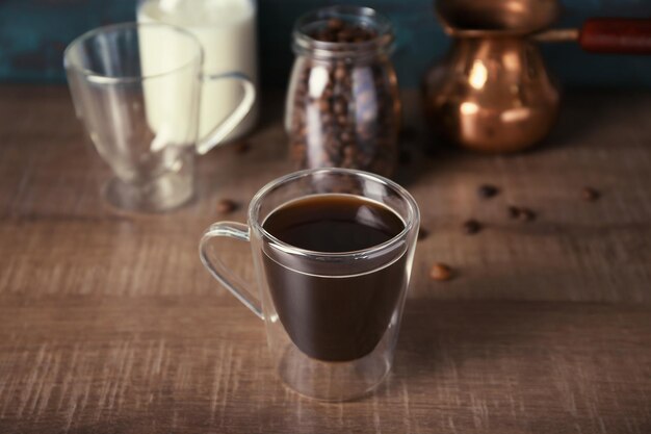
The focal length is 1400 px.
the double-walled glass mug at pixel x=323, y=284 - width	3.6 inches.
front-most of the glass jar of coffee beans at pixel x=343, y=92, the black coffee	The black coffee.
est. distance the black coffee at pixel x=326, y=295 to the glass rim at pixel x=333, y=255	1.0 inches.
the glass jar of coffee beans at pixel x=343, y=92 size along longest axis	3.8 inches.
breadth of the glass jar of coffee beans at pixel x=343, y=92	2.7 inches.
